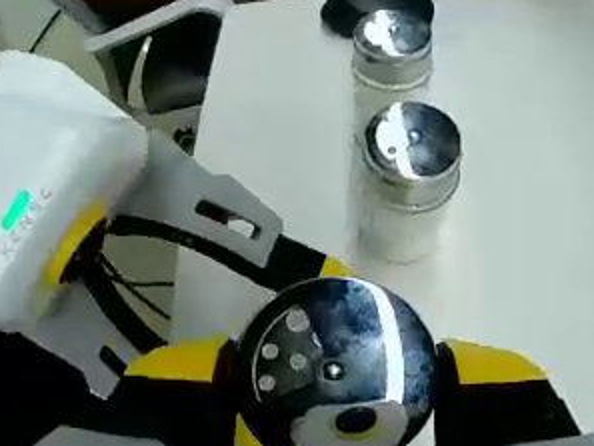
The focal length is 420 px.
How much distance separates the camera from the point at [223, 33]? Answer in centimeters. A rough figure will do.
~37 centimeters
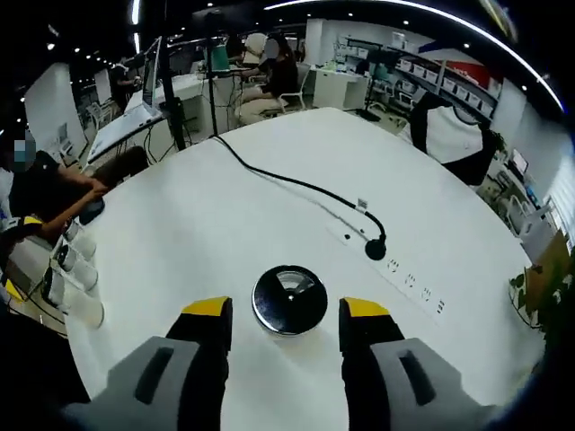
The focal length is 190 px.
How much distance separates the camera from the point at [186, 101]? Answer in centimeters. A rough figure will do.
~169 centimeters
